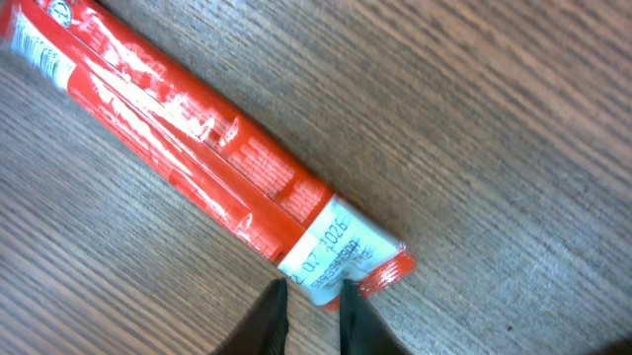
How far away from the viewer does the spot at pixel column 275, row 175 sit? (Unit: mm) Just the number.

96

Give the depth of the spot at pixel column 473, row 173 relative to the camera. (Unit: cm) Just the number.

9.2

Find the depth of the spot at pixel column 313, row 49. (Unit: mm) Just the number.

91

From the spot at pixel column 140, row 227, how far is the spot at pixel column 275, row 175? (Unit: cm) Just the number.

6.0

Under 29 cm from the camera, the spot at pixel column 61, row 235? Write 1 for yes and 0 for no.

1

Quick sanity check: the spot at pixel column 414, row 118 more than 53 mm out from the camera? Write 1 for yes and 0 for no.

1

